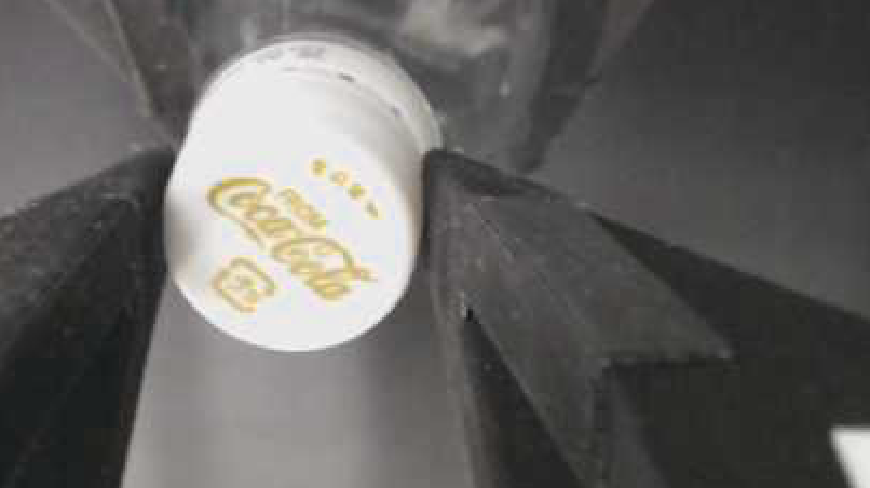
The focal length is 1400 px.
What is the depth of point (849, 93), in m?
0.338
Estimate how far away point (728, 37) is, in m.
0.338
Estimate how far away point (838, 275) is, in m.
0.355
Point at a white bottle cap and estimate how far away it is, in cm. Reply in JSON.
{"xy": [294, 193], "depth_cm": 15.6}
